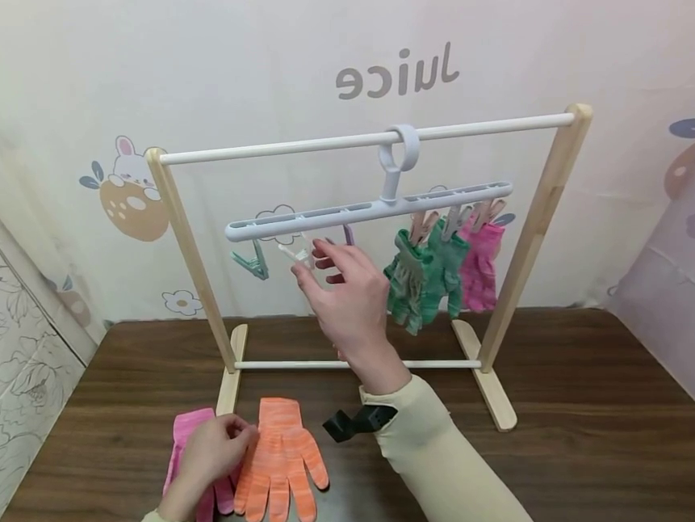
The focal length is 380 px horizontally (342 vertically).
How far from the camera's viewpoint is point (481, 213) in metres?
0.551

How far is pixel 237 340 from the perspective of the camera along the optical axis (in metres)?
0.718

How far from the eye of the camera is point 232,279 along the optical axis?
0.703 m

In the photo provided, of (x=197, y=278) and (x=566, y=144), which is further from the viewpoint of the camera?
(x=197, y=278)

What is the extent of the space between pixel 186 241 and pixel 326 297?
0.703 feet

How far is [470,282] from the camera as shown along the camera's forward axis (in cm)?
62.8

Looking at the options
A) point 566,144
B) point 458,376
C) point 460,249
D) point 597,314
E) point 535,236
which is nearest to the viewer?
point 566,144

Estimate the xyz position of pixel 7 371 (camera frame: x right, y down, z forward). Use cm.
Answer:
(-48.8, 18.0, 46.0)

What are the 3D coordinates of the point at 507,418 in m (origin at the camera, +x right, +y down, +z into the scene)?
(0.226, 0.255, 0.610)

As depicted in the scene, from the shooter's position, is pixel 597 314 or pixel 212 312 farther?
pixel 597 314

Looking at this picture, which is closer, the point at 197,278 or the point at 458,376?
the point at 197,278

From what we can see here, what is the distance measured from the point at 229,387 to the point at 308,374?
14.3cm

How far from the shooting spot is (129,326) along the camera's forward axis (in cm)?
74.9

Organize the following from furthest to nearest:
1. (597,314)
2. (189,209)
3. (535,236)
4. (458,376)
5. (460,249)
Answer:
(597,314), (458,376), (189,209), (460,249), (535,236)

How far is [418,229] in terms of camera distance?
1.663 ft

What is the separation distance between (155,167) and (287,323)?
48.7 centimetres

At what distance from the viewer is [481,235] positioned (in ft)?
1.891

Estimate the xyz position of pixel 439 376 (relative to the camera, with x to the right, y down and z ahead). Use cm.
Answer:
(15.1, 21.8, 68.8)

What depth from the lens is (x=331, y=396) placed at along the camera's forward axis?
24.78 inches

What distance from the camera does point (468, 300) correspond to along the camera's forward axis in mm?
643

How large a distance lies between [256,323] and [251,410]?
20.8cm

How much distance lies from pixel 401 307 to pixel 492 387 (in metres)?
0.205

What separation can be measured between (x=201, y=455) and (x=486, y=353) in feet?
1.485
